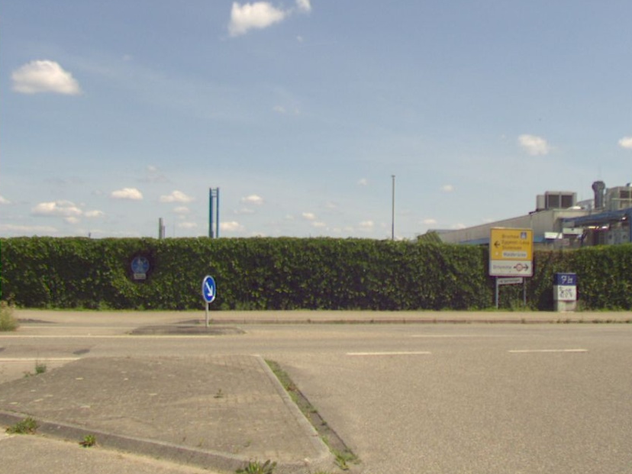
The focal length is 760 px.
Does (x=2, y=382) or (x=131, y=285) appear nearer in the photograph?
(x=2, y=382)

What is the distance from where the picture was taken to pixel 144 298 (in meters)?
26.2

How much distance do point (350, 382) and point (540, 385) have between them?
254 centimetres

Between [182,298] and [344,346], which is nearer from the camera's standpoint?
[344,346]

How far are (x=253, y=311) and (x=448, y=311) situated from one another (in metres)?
7.07

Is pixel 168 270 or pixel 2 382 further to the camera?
pixel 168 270

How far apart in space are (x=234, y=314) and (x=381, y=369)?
15.1 meters

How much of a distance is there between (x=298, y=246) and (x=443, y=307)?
5689 millimetres

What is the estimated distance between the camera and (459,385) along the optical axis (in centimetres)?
1016

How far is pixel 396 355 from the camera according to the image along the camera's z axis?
13.8 metres

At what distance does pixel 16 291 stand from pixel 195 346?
42.4 feet

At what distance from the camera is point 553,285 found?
92.7 feet

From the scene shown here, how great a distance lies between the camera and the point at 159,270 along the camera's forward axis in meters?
26.3

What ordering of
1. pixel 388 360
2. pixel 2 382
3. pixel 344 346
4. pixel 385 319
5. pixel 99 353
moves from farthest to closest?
pixel 385 319, pixel 344 346, pixel 99 353, pixel 388 360, pixel 2 382

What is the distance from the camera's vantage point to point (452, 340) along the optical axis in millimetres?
17201

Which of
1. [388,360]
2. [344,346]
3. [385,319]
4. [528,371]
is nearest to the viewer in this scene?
[528,371]

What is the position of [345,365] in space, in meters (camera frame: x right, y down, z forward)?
(0.48, 2.06, 12.49)

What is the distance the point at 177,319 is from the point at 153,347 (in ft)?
33.4

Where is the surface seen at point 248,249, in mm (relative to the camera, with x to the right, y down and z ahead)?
(-2338, 419, 26547)

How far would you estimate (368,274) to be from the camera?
26.9 m

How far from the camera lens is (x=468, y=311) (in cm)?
2766

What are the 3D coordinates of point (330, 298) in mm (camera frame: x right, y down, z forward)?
(525, 2094, 26859)

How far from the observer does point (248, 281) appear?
2653 cm
